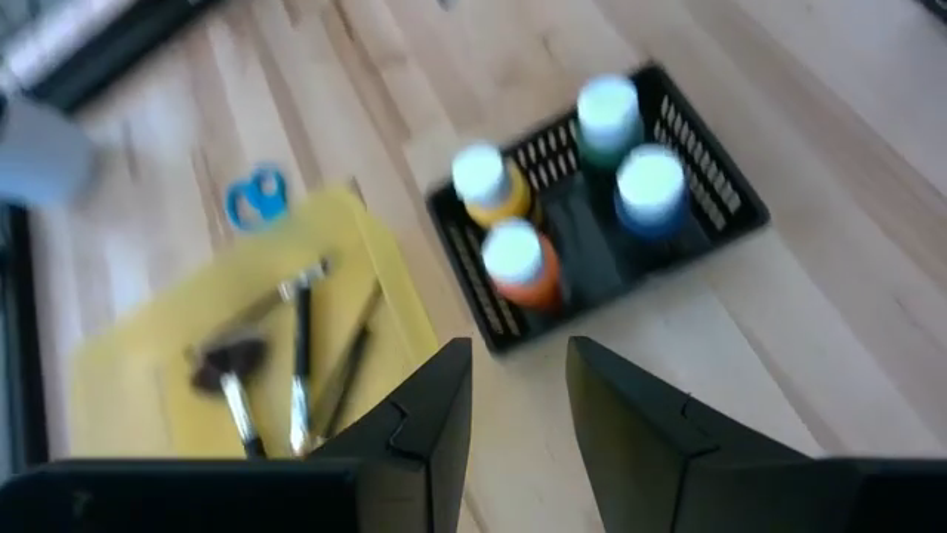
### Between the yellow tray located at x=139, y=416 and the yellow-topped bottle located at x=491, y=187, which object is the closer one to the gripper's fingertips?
the yellow-topped bottle

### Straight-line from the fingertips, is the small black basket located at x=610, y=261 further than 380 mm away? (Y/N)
N

